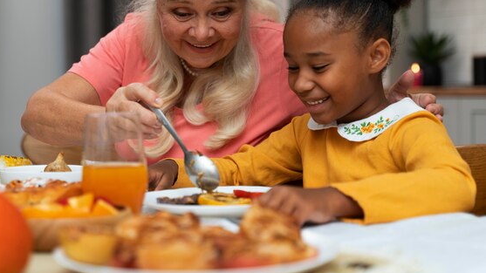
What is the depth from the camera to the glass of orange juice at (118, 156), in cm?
83.7
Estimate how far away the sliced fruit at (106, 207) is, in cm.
73.4
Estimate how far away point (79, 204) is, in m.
0.753
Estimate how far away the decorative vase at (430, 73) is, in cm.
408.6
